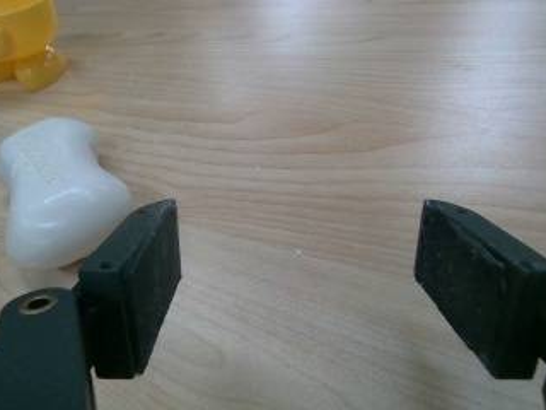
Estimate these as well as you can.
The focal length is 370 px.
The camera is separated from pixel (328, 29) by 270 mm.
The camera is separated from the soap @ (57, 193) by 147 mm.
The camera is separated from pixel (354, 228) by 148 mm.
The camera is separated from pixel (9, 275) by 161 mm.
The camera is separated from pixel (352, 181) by 165 mm.
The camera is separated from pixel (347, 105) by 203 mm.
